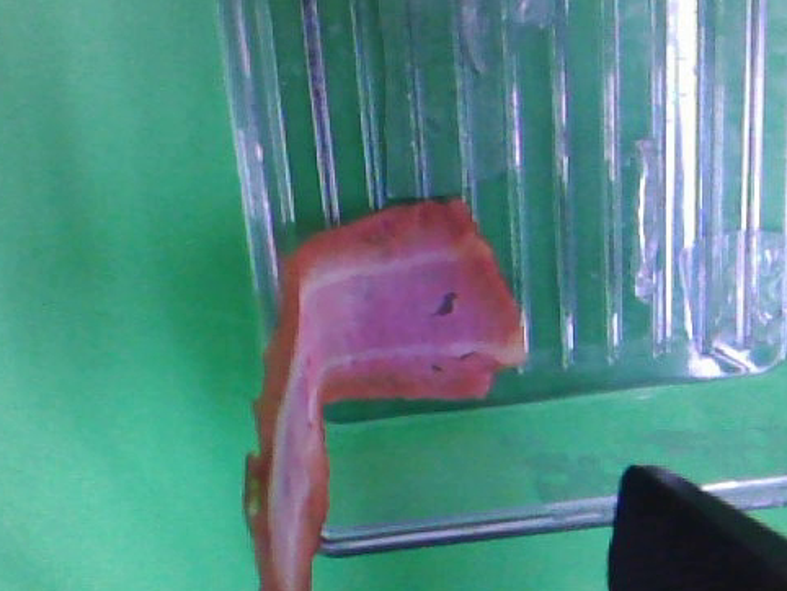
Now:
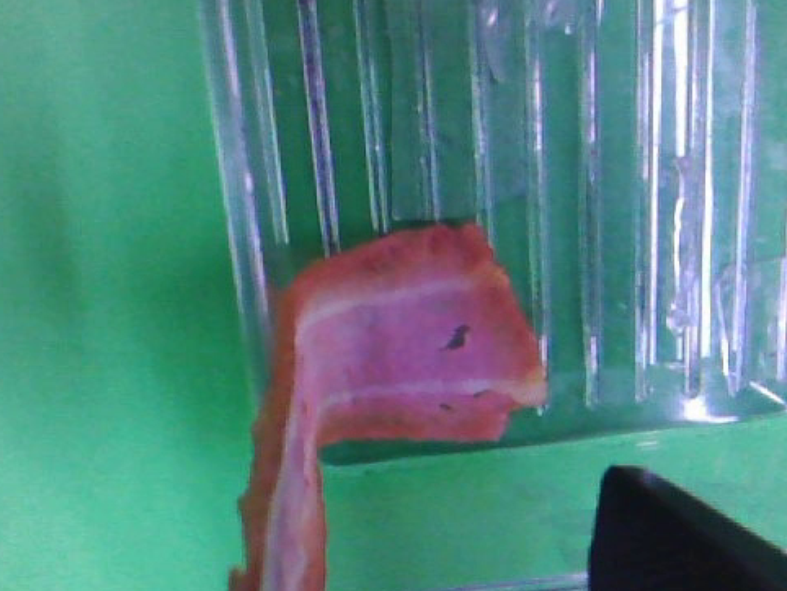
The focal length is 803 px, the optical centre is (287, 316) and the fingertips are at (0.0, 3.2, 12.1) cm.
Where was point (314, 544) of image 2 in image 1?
[317, 478]
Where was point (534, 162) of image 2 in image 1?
[512, 144]
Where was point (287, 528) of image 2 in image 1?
[293, 452]
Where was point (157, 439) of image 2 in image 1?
[176, 399]
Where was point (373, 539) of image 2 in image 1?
[370, 486]
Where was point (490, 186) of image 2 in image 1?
[473, 166]
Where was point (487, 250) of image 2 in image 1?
[471, 224]
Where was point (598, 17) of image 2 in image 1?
[566, 14]
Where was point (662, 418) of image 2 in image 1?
[631, 378]
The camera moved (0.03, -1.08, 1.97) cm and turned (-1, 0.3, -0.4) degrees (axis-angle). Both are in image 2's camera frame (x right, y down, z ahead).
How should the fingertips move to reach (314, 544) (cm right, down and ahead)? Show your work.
Same point in image 1: (317, 478)
Lens distortion: small
Corrected for the turn = (317, 478) rotated by (1, -0.3, 0.4) degrees = (312, 464)
Disparity in y = 464 - 544 = -80 px
Pixels from centre = 464 - 316 = 148 px
Depth = (focal length * move down - pixels from centre * move ahead) / disparity = (803 * (-1.08) - 148 * 1.97) / (-80) = (-867.24 - 291.56) / (-80) = -1158.8 / (-80) = 14.5 cm
Right of the camera = (x - centre x) * depth / focal length = (314 - 287) * 14.5 / 803 = 0.5 cm
Down from the camera = (y - centre y) * depth / focal length = (544 - 316) * 14.5 / 803 = 4.1 cm
From the fingertips = (right, down, depth) - fingertips = (0.5, 4.1, 14.5) - (0.0, 3.2, 12.1) = (0.5, 0.9, 2.4) cm
Would closing now pinch that exact spot? no
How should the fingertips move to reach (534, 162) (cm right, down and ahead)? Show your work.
Same point in image 1: (512, 144)
Lens distortion: small
Corrected for the turn = (512, 144) rotated by (1, -0.3, 0.4) degrees = (510, 131)
Disparity in y = 131 - 162 = -31 px
Pixels from centre = 131 - 316 = -185 px
Depth = (focal length * move down - pixels from centre * move ahead) / disparity = (803 * (-1.08) - (-185) * 1.97) / (-31) = (-867.24 - (-364.45)) / (-31) = -502.79 / (-31) = 16.2 cm
Right of the camera = (x - centre x) * depth / focal length = (534 - 287) * 16.2 / 803 = 5.0 cm
Down from the camera = (y - centre y) * depth / focal length = (162 - 316) * 16.2 / 803 = -3.1 cm
From the fingertips = (right, down, depth) - fingertips = (5.0, -3.1, 16.2) - (0.0, 3.2, 12.1) = (5.0, -6.3, 4.1) cm
Would closing now pinch that exact spot? no
